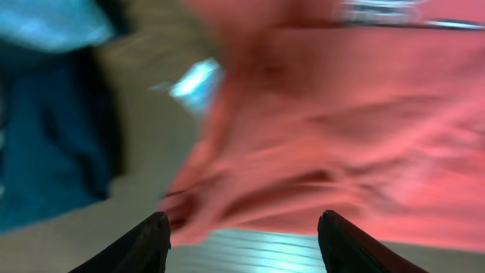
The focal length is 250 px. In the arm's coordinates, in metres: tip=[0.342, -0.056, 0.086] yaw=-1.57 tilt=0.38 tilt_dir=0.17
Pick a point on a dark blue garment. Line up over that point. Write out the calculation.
Dark blue garment: pixel (61, 152)
Going straight down, the gripper lands at: (251, 171)
Error right in the image ~ -0.125 m
Error up in the image ~ 0.018 m
Image right, in the arm's axes = (cos(yaw), sin(yaw)) = (cos(-1.57), sin(-1.57)) = (0.001, -1.000)
Image up, in the arm's axes = (-sin(yaw), cos(yaw)) = (1.000, 0.001)
Move = error right * image right + error up * image up = -0.125 * (0.001, -1.000) + 0.018 * (1.000, 0.001) = (0.018, 0.125) m
Goal = tip + move = (0.342, -0.056) + (0.018, 0.125) = (0.360, 0.069) m
Length of the move = sqrt(0.018**2 + 0.125**2) = 0.126 m
Already lined up (within 0.02 m)? 0.126 >= 0.02, so no
